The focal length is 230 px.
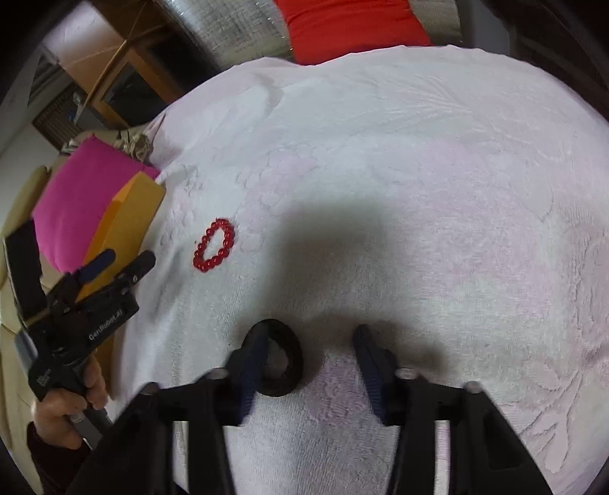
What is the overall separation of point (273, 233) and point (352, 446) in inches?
6.35

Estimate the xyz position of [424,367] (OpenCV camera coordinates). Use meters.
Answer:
(0.061, 0.052, 0.104)

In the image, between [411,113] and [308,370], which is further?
[411,113]

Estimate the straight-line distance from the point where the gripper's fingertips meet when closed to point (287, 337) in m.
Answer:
0.017

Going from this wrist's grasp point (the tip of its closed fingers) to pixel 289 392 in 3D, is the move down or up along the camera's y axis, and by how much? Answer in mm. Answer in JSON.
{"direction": "down", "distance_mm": 37}

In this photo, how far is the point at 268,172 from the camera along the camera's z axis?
221 mm

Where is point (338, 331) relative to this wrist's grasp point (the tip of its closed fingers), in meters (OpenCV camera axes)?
(0.016, 0.001, 0.003)

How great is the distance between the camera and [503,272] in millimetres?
102

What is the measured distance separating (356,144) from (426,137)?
64 millimetres

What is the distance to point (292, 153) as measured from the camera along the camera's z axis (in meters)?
0.217

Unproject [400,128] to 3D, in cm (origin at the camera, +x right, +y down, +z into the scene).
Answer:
(8.4, -12.7, 17.4)

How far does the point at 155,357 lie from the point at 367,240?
22.8cm

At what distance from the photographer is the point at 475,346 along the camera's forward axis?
0.315 feet

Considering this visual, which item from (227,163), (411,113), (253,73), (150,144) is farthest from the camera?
(150,144)

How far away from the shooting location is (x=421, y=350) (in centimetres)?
10.9

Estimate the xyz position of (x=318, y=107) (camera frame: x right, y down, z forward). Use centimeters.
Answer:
(1.3, -20.7, 25.2)

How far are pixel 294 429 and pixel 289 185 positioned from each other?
190mm

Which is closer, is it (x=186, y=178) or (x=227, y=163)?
(x=227, y=163)

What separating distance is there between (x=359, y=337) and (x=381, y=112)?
0.724 ft

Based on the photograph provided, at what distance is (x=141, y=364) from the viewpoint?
0.197 metres

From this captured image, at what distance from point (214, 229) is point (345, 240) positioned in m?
0.143

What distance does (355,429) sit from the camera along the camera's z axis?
10.4cm

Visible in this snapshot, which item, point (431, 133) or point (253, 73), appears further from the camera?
point (253, 73)

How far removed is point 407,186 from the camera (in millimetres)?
150

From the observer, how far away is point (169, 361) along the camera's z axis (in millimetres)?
179

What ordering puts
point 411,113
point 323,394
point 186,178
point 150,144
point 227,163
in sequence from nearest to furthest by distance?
point 323,394, point 411,113, point 227,163, point 186,178, point 150,144

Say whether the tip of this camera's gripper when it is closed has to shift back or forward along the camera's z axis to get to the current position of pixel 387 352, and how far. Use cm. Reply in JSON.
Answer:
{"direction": "back", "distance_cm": 3.6}
